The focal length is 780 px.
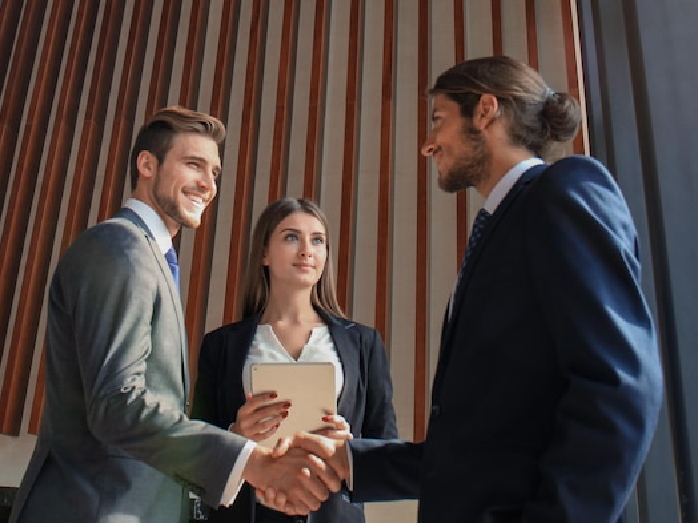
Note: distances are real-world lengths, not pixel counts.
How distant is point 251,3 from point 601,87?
2.30 metres

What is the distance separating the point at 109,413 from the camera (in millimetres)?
1390

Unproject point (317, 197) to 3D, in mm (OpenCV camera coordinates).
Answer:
(-159, -323, 3941)

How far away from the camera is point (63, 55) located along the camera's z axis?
14.8 feet

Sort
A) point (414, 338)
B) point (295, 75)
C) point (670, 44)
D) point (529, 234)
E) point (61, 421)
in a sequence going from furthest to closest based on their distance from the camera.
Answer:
point (295, 75)
point (414, 338)
point (670, 44)
point (61, 421)
point (529, 234)

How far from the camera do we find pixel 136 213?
5.78ft

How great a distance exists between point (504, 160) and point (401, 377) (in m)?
2.21

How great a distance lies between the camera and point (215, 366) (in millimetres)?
2084

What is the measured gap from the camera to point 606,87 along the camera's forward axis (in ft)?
9.34

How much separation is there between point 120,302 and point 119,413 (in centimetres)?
21

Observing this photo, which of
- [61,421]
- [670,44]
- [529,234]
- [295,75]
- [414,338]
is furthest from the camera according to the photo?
[295,75]

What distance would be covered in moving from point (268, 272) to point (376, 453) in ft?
3.08

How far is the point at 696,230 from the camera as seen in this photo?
201cm

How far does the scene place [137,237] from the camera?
63.2 inches

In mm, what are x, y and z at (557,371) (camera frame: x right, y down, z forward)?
(302, 160, 1139)

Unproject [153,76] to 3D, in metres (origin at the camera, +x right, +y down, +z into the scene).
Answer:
(-1.10, -1.04, 4.35)

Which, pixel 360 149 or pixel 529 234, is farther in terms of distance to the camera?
pixel 360 149

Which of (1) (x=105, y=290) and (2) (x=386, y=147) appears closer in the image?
(1) (x=105, y=290)

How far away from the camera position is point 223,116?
13.8 feet

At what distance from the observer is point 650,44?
2.22m

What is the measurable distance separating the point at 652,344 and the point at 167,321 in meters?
0.91

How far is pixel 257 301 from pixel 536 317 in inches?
49.7
